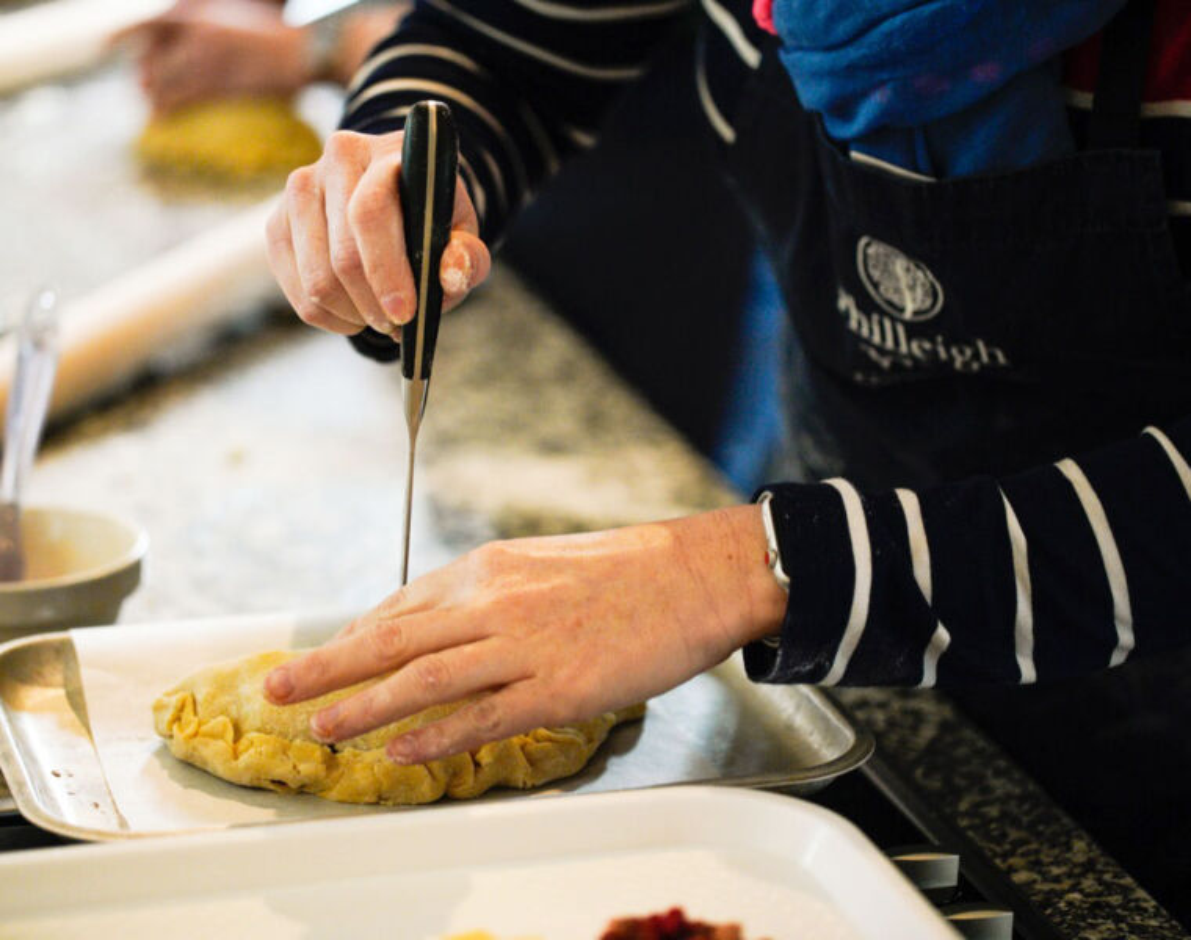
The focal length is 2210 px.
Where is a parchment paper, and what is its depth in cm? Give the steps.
Location: (137, 740)
Edge pixels: (155, 624), (212, 827)
Apparent size = √((212 - 155)² + (827 - 624)²) = 211 px
Real size ≈ 8.1 cm
Distance = focal length × real size / apparent size = 2210 × 8.1 / 211 = 84.8 cm
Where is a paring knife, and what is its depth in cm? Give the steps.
Location: (425, 257)
Edge pixels: (401, 582), (434, 102)
Apparent size = √((434 - 401)² + (582 - 102)²) = 481 px
Real size ≈ 17.6 cm
Distance = focal length × real size / apparent size = 2210 × 17.6 / 481 = 80.9 cm
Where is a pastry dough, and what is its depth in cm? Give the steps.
Location: (361, 763)
Edge pixels: (154, 721), (577, 768)
Apparent size = √((577 - 154)² + (768 - 721)²) = 426 px
Real size ≈ 15.8 cm
Distance = focal length × real size / apparent size = 2210 × 15.8 / 426 = 82.0 cm
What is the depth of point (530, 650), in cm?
76.8
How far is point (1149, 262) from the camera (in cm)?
85.3
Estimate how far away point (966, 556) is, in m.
0.786
